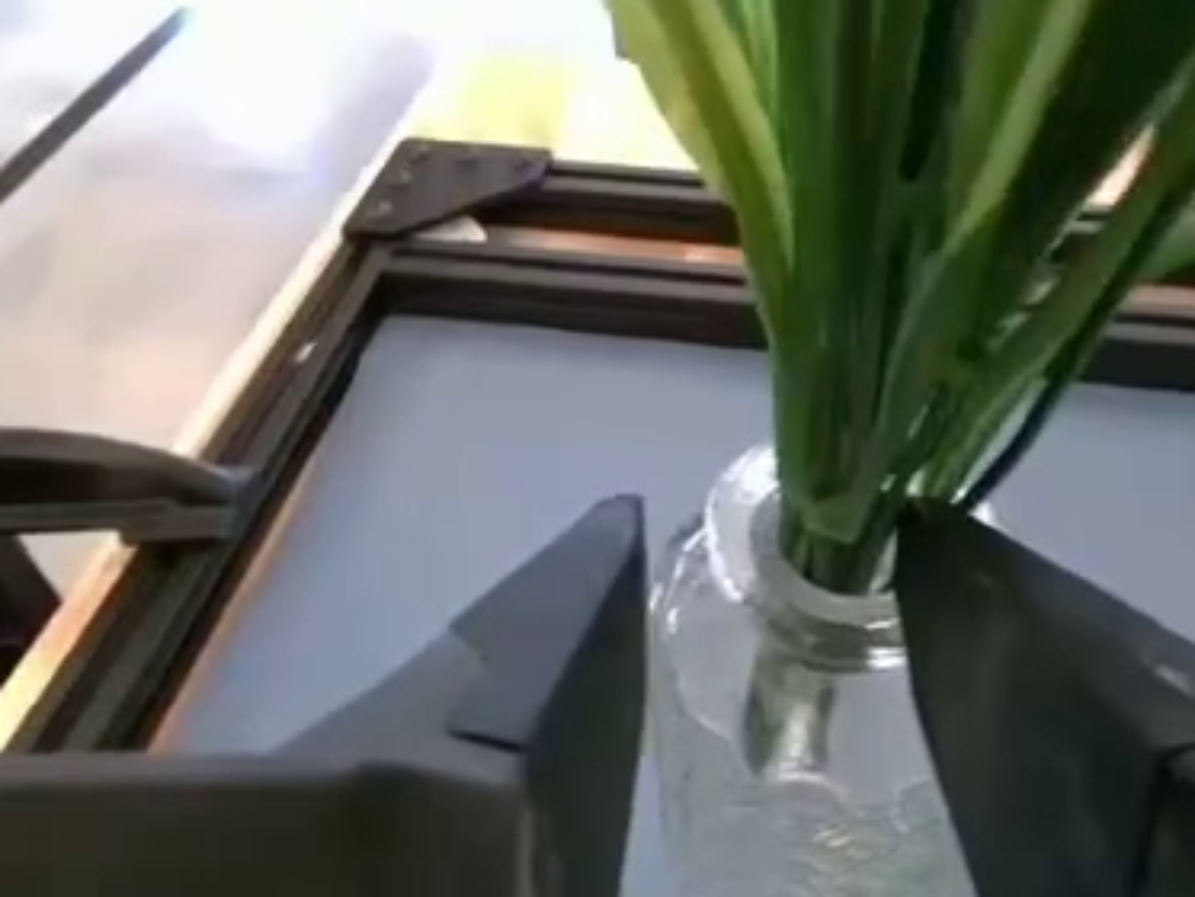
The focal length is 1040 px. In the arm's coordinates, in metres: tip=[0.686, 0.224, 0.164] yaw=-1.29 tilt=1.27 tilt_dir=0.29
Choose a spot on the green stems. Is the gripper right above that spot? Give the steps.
Green stems: at (924, 136)
Going straight down, the gripper lands at: (772, 550)
Error right in the picture ≈ 0.010 m
Error up in the picture ≈ -0.005 m, after correcting for the viewing angle (in raw pixels, the point is above the landing spot)
Picture right, in the arm's axes = (cos(yaw), sin(yaw)) = (cos(-1.29), sin(-1.29)) = (0.277, -0.961)
Picture up, in the arm's axes = (-sin(yaw), cos(yaw)) = (0.961, 0.277)
Move = error right × picture right + error up × picture up = 0.010 × (0.277, -0.961) + (-0.005) × (0.961, 0.277) = (-0.002, -0.011) m
Goal = tip + move = (0.686, 0.224) + (-0.002, -0.011) = (0.684, 0.213) m
Length of the move = √((-0.002)² + (-0.011)²) = 0.011 m
Lined up (within 0.02 m)? 0.011 < 0.02, so yes
